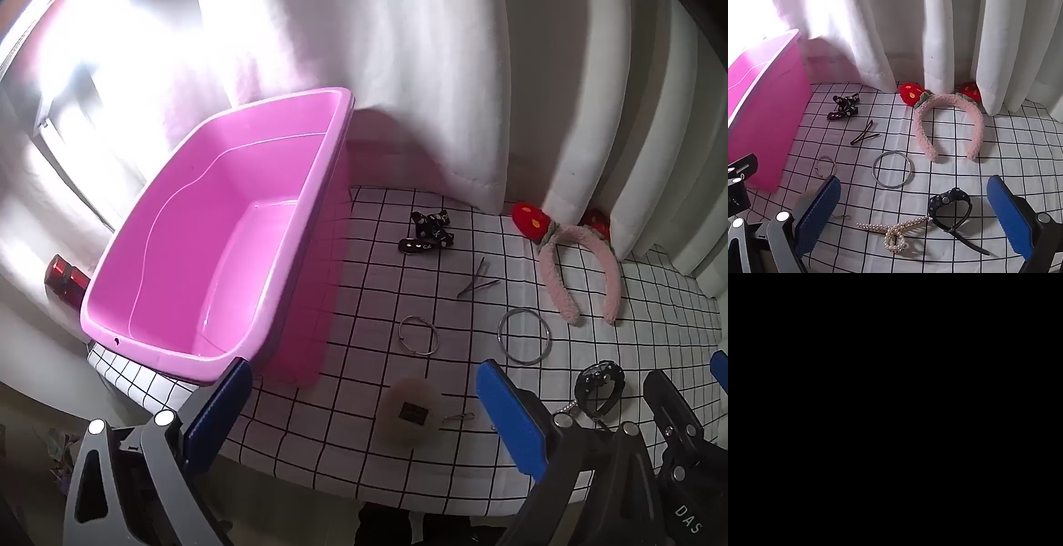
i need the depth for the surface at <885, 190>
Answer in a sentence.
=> The distance between the camera and the surface at <885, 190> comes out to 31.3 cm.
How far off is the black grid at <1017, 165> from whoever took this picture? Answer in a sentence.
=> The distance between the lens and the black grid at <1017, 165> is 30.6 cm.
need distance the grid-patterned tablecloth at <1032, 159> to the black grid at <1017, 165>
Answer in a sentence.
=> A string stretched from the grid-patterned tablecloth at <1032, 159> to the black grid at <1017, 165> would measure 4.6 cm.
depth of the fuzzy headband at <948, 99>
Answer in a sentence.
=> The distance between the camera and the fuzzy headband at <948, 99> comes out to 38.9 cm.
